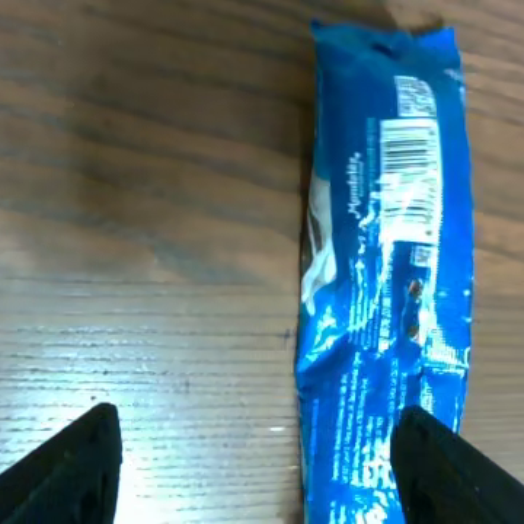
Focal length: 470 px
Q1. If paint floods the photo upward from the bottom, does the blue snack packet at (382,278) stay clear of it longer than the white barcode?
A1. No

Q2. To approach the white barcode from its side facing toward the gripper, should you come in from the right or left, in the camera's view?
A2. Left

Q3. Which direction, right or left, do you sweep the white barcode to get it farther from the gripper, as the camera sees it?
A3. Right

